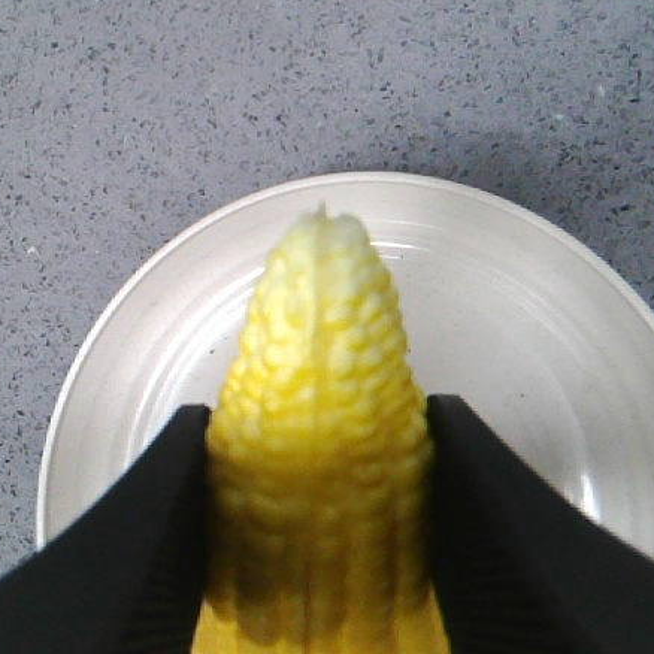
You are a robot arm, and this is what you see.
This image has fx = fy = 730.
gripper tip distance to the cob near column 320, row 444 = 2.6 centimetres.
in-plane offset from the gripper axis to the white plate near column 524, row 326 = 6.4 centimetres right, then 2.2 centimetres down.
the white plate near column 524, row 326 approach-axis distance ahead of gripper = 9.4 centimetres.
